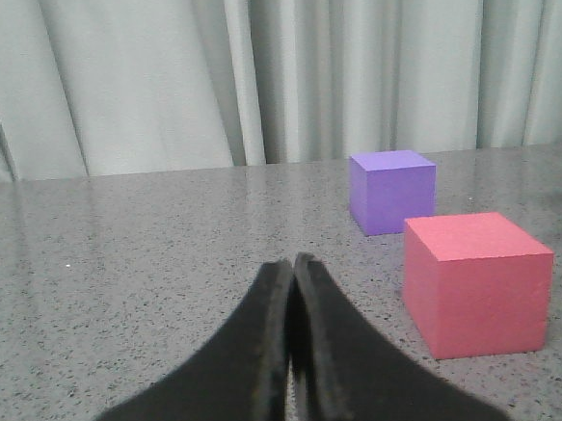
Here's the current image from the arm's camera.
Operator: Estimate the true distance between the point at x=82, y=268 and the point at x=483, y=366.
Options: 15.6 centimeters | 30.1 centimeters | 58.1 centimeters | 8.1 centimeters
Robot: 30.1 centimeters
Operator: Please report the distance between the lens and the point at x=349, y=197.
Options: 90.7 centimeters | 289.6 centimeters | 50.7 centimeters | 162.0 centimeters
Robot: 50.7 centimeters
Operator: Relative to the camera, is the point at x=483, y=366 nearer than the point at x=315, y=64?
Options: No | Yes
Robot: Yes
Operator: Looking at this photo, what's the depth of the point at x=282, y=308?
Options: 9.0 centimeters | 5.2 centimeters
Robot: 9.0 centimeters
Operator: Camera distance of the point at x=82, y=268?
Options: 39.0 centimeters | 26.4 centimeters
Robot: 39.0 centimeters
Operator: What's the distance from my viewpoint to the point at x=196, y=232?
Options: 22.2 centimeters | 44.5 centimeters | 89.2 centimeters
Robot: 44.5 centimeters
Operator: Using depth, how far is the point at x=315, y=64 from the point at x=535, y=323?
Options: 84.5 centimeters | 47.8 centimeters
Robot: 47.8 centimeters
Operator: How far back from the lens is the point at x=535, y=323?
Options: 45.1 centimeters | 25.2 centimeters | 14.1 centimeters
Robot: 25.2 centimeters
